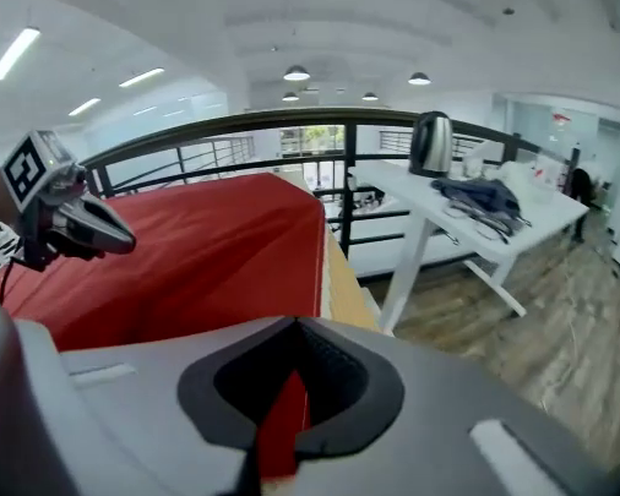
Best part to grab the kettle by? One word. Handle
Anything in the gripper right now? No object visible in its grip
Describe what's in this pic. Wrist-style fisheye view of a bright indoor space with a red cloth-covered table, a second gripper on the left, a black railing, and a white table holding a kettle and some dark fabric.
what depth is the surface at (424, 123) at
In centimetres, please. 48
